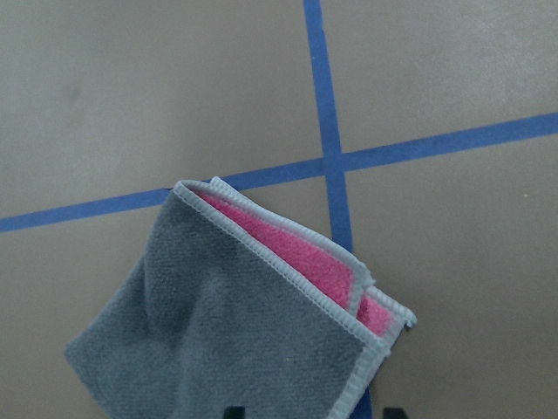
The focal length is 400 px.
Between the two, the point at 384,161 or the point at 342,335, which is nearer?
the point at 342,335

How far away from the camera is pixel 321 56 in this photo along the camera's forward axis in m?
0.227

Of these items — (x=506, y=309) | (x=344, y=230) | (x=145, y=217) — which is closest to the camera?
(x=506, y=309)

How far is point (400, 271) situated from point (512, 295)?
0.046 metres

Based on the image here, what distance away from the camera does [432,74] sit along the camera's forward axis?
0.204m

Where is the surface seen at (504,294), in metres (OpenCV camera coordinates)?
(0.096, 0.037, 0.171)

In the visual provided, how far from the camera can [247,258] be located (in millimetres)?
196

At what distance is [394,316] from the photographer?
18.0 cm

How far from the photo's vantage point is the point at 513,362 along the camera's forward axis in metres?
0.164

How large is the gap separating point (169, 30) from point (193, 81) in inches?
1.89

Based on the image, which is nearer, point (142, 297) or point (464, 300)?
point (464, 300)

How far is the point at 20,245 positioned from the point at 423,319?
0.254 m

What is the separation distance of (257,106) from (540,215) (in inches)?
5.98

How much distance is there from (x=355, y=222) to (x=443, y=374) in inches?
3.02

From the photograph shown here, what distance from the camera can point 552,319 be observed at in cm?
16.3

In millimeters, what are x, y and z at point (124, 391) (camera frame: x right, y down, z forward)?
(-80, 95, 207)

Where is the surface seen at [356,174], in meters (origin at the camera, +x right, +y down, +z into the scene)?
(0.039, -0.017, 0.204)

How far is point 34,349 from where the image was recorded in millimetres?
243

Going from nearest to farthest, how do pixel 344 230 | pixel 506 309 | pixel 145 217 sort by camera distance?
pixel 506 309
pixel 344 230
pixel 145 217

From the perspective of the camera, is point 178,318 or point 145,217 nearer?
point 178,318

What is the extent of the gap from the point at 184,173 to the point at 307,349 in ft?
0.404

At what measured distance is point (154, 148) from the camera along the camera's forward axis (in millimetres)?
250

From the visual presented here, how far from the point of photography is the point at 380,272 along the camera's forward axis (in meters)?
0.189
